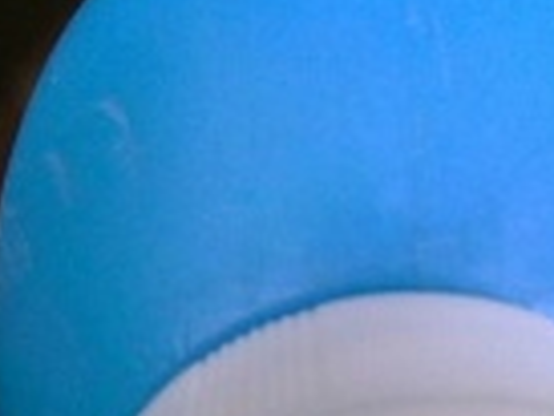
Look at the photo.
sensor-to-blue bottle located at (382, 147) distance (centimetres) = 7
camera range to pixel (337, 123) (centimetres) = 7
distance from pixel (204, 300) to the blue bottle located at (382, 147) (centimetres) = 2
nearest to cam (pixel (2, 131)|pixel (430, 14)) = pixel (430, 14)
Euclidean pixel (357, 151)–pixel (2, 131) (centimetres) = 13
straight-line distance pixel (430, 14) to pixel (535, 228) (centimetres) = 2
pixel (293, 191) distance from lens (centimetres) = 7
